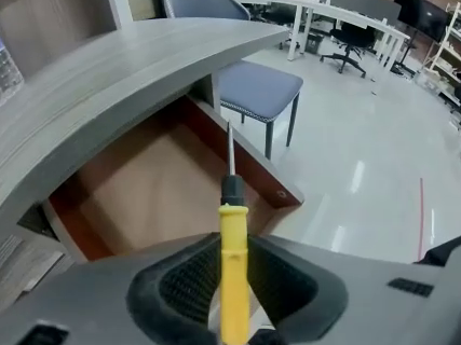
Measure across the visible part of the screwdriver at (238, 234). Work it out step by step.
Actual size: about 1.8 cm
Opposite edges: (221, 235), (248, 234)
Size in pixels = sqrt((248 - 221)^2 + (235 - 234)^2) = 27 px
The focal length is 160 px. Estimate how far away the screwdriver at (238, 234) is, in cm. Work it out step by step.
Depth = focal length * actual size / size in pixels = 160 * 1.8 / 27 = 10.7 cm
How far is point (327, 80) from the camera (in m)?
1.598
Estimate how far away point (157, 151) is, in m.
0.200
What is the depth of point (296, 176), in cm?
88.9
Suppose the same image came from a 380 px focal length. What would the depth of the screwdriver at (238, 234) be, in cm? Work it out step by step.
Depth = focal length * actual size / size in pixels = 380 * 1.8 / 27 = 25.3 cm
